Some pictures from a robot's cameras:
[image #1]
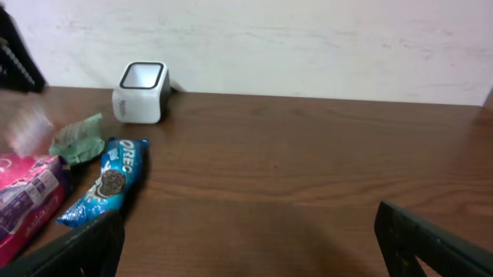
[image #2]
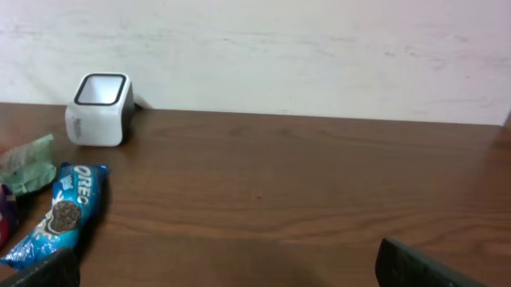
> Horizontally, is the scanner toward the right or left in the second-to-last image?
Left.
